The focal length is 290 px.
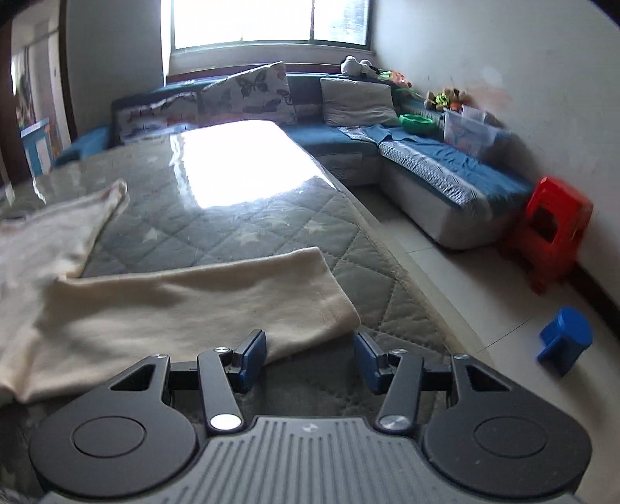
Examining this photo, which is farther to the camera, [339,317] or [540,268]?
[540,268]

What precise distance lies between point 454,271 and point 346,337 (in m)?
1.279

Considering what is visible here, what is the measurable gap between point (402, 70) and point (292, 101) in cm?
120.6

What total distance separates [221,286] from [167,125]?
182.3 centimetres

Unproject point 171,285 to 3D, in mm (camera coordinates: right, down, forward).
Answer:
(-91, 11, 173)

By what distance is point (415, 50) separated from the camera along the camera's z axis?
6.062 ft

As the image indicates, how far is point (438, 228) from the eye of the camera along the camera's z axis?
4.309 ft

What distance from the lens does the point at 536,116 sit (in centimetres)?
112.6

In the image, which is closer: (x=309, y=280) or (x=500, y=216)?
(x=309, y=280)

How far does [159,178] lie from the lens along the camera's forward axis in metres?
0.348

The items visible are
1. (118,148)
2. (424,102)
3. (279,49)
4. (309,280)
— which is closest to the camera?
(309,280)

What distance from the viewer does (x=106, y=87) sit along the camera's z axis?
136.5 cm

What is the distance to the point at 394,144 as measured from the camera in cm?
149.8

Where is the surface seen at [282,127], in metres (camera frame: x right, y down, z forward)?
(-0.183, -0.923, 1.719)

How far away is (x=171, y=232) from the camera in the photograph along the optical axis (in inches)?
9.80

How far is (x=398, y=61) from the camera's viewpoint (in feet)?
6.939

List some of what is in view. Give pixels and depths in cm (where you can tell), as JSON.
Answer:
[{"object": "blue sofa", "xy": [446, 171], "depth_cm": 124.1}, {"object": "blue stool", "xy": [566, 341]}, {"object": "red stool", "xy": [558, 237]}, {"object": "table cover", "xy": [240, 217], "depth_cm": 26.8}]

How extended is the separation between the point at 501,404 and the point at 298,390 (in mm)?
108
